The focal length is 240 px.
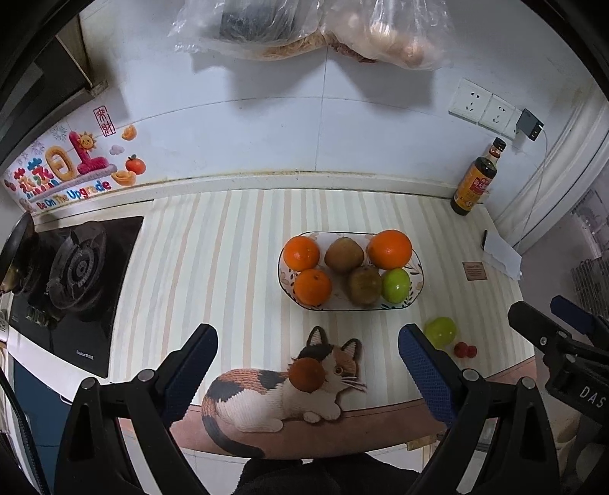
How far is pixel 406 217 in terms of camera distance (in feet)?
1.706

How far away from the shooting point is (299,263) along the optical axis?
390mm

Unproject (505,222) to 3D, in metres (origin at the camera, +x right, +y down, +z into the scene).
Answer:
(0.607, -0.086, 0.514)

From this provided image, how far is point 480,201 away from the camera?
0.572 metres

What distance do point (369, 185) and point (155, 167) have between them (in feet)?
1.722

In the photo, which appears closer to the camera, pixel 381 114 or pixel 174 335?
pixel 174 335

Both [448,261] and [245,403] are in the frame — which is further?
[448,261]

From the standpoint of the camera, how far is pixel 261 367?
34.2 centimetres

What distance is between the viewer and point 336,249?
0.392m

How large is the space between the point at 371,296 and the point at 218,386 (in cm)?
29.2

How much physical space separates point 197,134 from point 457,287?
636 mm

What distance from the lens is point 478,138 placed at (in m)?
0.399

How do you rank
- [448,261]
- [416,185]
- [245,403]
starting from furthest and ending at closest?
[416,185] > [448,261] > [245,403]

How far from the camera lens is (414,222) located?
0.515m

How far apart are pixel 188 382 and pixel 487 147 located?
679 mm

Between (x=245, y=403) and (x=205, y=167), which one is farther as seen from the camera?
(x=205, y=167)

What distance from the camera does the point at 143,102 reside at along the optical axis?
311 millimetres

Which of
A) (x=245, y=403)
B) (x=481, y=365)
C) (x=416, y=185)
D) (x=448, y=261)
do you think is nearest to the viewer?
(x=245, y=403)

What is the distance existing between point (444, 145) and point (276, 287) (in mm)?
486

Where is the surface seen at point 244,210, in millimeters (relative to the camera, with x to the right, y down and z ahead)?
(-133, -84, 509)

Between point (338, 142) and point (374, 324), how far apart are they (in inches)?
14.37

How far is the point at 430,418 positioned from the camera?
29.0 centimetres

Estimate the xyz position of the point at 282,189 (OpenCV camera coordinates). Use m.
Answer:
(-0.053, -0.138, 0.547)
